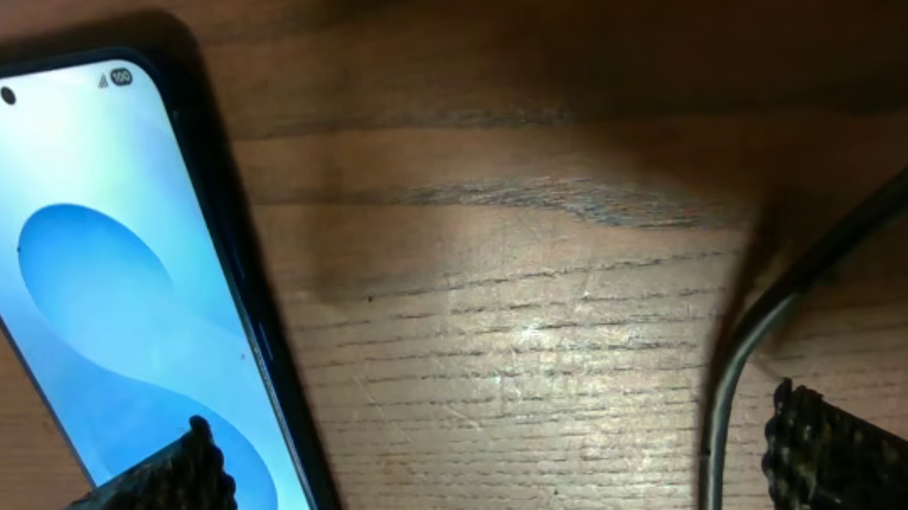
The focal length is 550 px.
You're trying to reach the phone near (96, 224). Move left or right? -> left
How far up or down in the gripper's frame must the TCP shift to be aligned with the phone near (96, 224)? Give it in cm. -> 3 centimetres up
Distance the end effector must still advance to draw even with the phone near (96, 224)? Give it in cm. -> 3 centimetres
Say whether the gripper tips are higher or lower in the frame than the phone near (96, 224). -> lower
